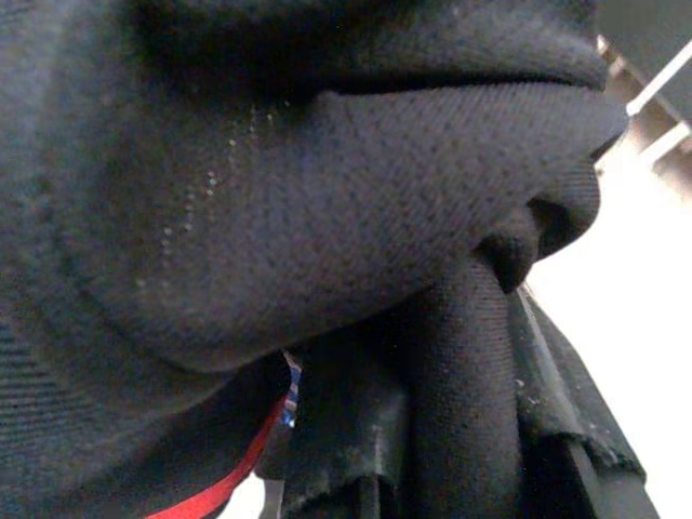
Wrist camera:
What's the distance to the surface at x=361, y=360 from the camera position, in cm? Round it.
6cm
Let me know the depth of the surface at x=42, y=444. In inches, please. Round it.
2in
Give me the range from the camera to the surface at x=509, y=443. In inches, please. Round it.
2in
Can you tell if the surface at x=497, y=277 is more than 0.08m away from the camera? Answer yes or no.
No
